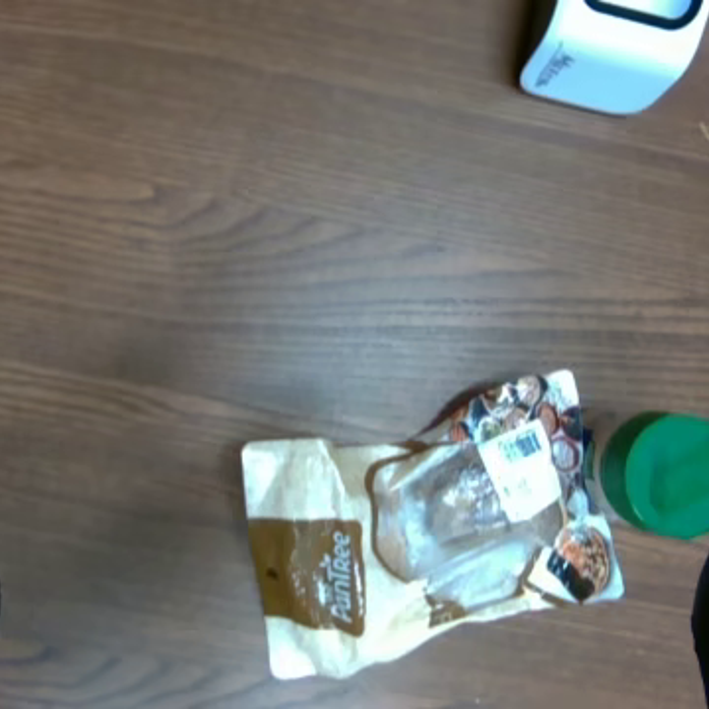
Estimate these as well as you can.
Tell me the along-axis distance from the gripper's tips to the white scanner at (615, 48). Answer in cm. 34.3 cm.
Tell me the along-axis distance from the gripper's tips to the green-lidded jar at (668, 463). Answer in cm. 20.5 cm.
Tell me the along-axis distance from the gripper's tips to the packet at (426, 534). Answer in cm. 22.7 cm.
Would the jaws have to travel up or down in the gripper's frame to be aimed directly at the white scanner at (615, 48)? Up.
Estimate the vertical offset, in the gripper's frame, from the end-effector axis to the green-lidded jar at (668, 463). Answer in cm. Down by 12.5 cm.
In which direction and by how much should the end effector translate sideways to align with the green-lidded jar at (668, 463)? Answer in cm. Right by 18.7 cm.
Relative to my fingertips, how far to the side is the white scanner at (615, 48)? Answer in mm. Right by 177 mm.
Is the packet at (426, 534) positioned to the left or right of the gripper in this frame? Right.
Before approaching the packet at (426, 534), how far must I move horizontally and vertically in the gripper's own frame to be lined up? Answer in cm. Right by 6.8 cm; down by 19.2 cm.
